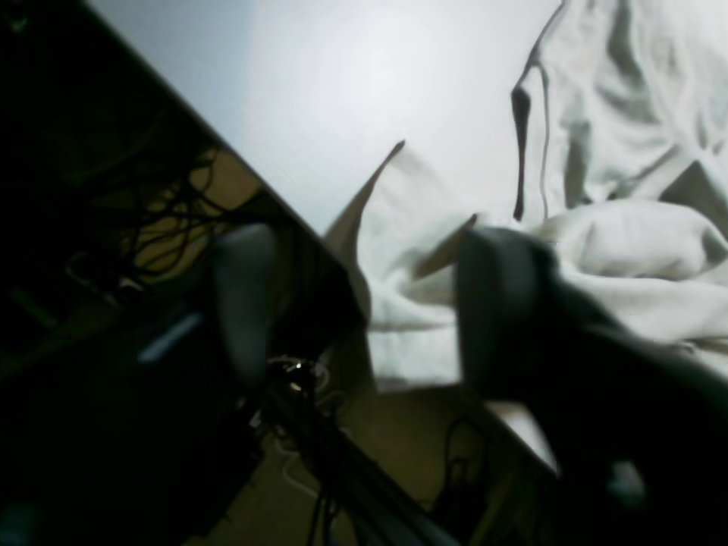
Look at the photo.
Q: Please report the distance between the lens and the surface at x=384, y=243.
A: about 8.2 in
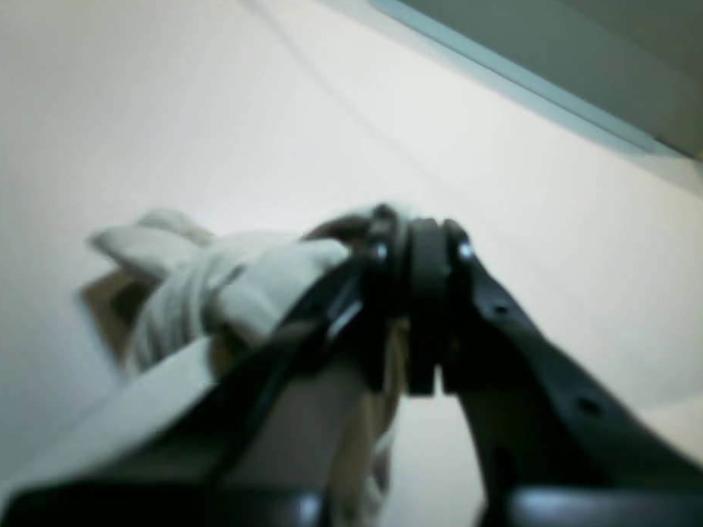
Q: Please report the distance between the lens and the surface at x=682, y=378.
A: about 14.2 in
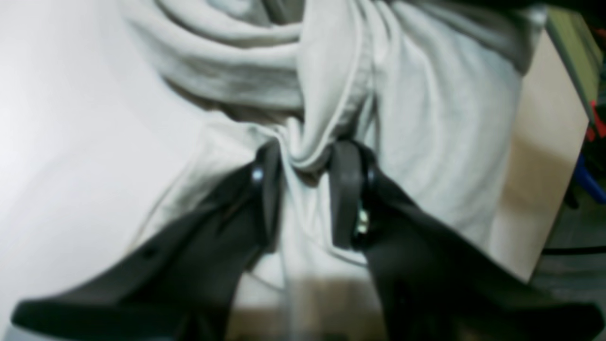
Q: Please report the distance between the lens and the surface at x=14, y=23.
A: about 3.2 in
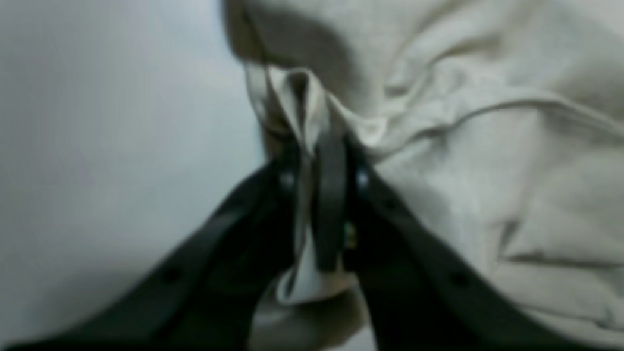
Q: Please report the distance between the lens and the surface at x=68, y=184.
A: about 4.4 in
